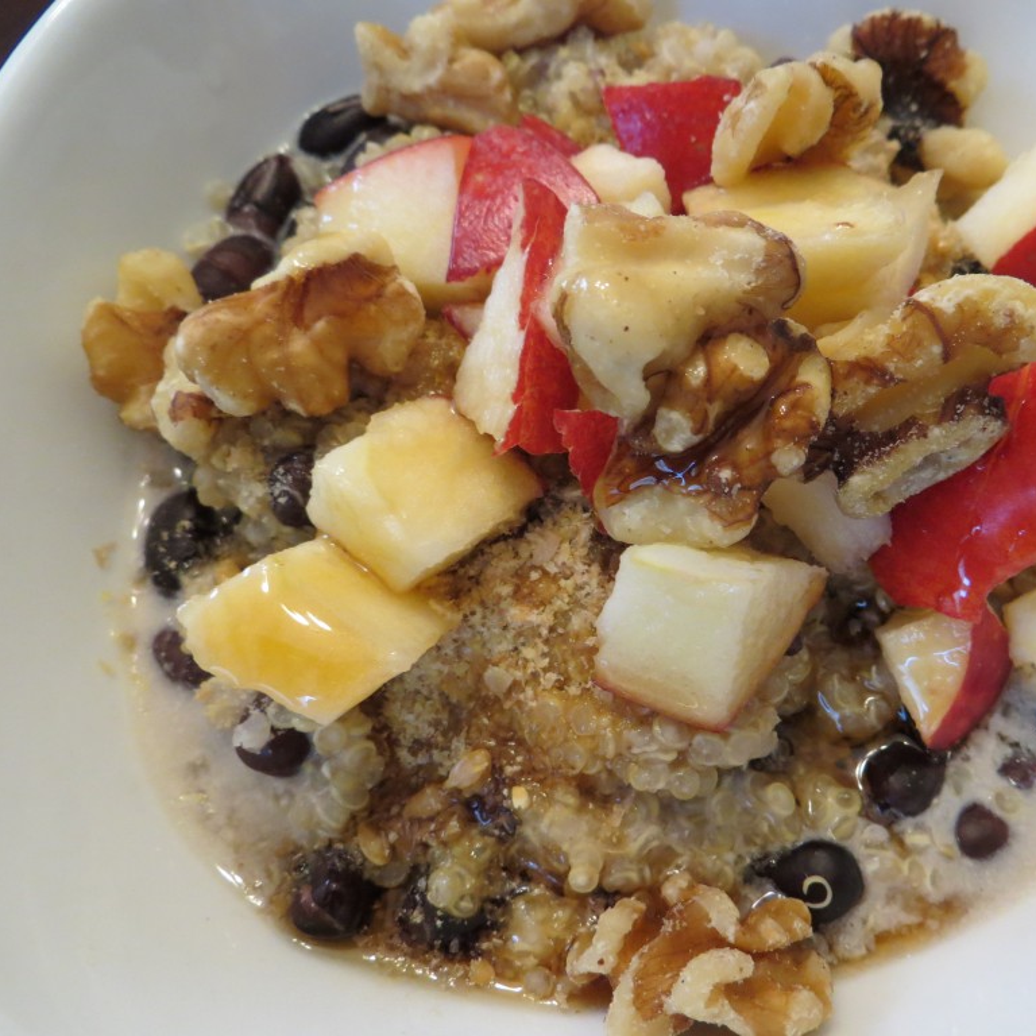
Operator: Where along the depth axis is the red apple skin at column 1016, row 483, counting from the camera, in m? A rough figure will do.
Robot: 0.13 m
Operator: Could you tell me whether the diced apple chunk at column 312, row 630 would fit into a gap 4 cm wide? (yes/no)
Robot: yes
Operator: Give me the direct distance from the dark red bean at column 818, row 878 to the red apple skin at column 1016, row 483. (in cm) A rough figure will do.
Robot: 4 cm
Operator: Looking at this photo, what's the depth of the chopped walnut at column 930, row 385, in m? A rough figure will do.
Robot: 0.12 m
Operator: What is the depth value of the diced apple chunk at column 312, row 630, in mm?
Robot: 122 mm
